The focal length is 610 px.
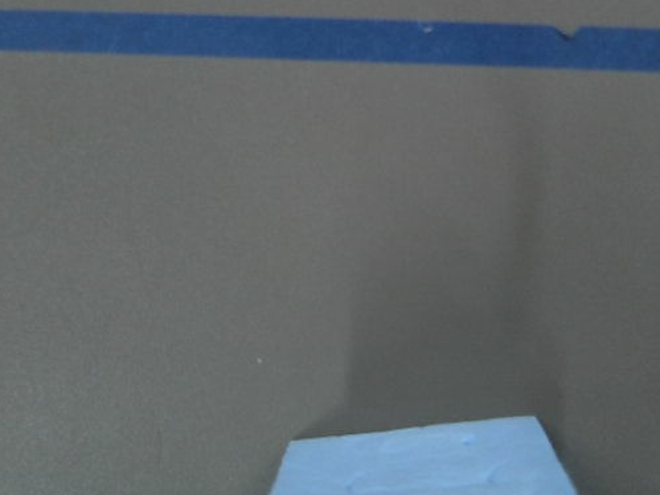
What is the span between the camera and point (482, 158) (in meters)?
0.14

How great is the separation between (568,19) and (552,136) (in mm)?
27

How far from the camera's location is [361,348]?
0.15 m

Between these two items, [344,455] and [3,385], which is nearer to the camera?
[344,455]

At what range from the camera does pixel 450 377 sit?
0.15 metres

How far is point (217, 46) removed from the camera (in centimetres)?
14.7

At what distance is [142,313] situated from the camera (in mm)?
158

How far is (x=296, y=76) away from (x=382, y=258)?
48 mm

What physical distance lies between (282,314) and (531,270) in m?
0.06

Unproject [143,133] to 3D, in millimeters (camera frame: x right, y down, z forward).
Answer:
(-45, -28, 152)

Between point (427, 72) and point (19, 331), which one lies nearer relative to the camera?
point (427, 72)

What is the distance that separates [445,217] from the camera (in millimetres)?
145

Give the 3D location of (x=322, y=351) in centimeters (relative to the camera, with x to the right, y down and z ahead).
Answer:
(-0.2, 2.6, 15.4)

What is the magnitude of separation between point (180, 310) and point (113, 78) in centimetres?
5.9

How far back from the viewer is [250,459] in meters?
0.16

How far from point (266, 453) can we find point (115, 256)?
0.06 m

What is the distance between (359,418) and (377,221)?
0.163ft

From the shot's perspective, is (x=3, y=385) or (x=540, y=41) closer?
(x=540, y=41)

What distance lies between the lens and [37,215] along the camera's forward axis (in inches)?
6.21

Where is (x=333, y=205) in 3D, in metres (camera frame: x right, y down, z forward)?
(0.001, -0.010, 0.148)

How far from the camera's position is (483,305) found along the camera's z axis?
0.15 metres
